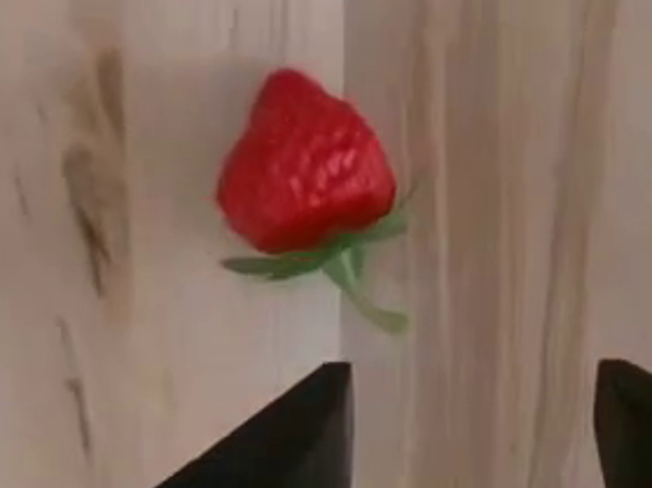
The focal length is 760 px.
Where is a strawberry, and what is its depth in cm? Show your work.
Position in the image: (307, 192)
Opposite edges: (303, 275), (363, 120)
Span in pixels = sqrt((363 - 303)**2 + (275 - 120)**2) = 166 px
Physical span ~ 3.0 cm
Depth = focal length * physical span / span in pixels = 760 * 3.0 / 166 = 13.7 cm
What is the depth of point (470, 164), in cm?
15.7
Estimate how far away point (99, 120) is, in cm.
15.2
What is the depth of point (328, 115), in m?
0.132
